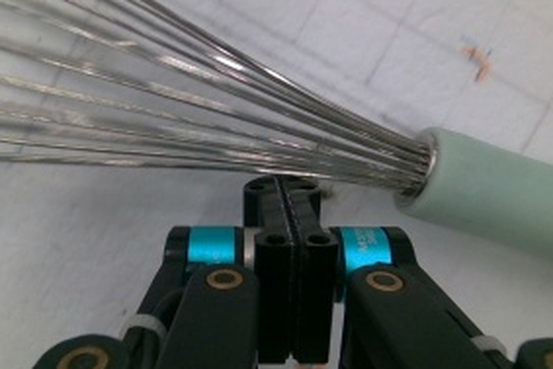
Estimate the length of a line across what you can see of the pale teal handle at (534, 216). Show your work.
Real size ≈ 2.3 cm
Edges: (524, 249), (550, 167)
Apparent size = sqrt((550 - 524)^2 + (249 - 167)^2) = 86 px
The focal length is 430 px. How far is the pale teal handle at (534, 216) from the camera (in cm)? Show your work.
Distance from the camera = focal length * real size / apparent size = 430 * 2.3 / 86 = 11.5 cm
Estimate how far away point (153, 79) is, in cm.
11.9
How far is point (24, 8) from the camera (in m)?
0.119
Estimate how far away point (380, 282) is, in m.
0.069
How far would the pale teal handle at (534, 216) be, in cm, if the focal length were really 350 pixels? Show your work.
Distance from the camera = focal length * real size / apparent size = 350 * 2.3 / 86 = 9.4 cm
